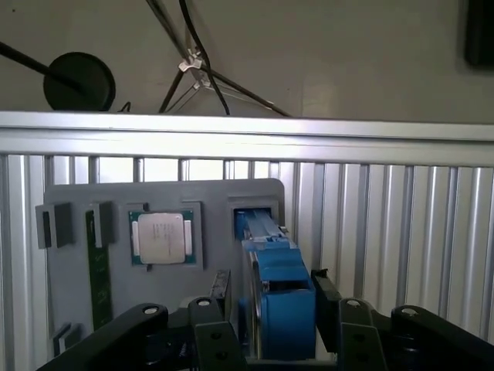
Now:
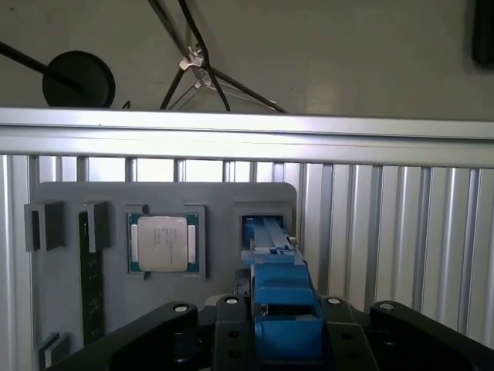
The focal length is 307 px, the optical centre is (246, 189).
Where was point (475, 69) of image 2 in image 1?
[468, 70]
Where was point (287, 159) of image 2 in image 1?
[280, 159]
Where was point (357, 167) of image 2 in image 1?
[346, 166]
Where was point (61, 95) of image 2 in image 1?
[62, 95]
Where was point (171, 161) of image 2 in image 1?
[176, 160]
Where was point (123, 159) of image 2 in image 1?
[131, 159]
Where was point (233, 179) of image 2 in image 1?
[233, 177]
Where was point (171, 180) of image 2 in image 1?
[175, 179]
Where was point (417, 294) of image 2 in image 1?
[402, 283]
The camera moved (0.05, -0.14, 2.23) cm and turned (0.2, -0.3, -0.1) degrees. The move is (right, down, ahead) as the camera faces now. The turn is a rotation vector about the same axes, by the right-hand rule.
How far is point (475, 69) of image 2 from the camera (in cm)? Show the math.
In image 1: (468, 70)
Lens distortion: small
Corrected for the turn = (468, 70) rotated by (-0.2, 0.3, 0.1) degrees = (470, 71)
Parallax in x = 470 - 475 = -5 px, too small to triangulate
Depth by eye ~ 103.9 cm
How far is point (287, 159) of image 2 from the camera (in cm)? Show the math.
In image 1: (280, 159)
Lens distortion: small
Corrected for the turn = (280, 159) rotated by (-0.2, 0.3, 0.1) degrees = (282, 160)
Parallax in x = 282 - 287 = -5 px, too small to triangulate
Depth by eye ~ 24.8 cm
